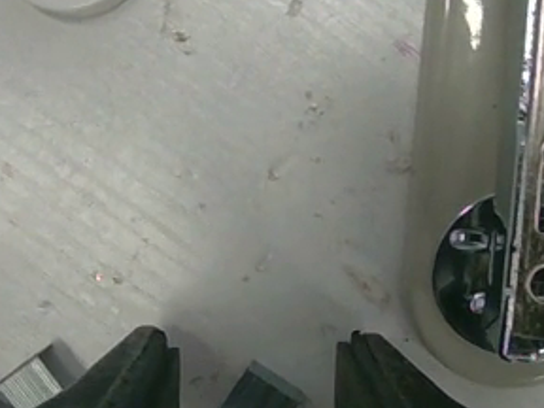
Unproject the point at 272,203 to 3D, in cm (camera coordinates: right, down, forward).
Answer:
(0.0, 0.0, 14.9)

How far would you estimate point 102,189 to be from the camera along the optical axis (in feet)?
0.50

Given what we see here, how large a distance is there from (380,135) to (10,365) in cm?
8.4

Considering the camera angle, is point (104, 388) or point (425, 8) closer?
point (104, 388)

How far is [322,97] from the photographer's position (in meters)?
0.14

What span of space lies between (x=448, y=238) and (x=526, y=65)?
0.04m

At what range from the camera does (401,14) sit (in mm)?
142

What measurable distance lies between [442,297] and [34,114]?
0.08 meters

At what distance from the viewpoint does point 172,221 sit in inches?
5.95

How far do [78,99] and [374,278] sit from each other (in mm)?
63

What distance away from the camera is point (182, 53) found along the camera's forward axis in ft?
0.48

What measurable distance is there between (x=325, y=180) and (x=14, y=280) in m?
0.06

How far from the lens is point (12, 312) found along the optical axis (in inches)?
6.17

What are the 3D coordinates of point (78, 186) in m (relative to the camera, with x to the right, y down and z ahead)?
(-0.036, -0.003, 0.152)

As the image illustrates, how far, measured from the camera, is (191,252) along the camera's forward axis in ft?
0.50

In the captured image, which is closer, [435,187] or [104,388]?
[104,388]

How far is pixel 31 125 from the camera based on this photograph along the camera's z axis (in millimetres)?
152

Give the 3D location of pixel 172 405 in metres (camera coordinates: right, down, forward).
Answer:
(-0.017, 0.036, 0.143)

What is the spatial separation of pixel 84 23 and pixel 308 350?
7.2 centimetres

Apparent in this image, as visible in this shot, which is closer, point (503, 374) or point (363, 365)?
point (363, 365)

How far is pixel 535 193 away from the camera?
0.12m
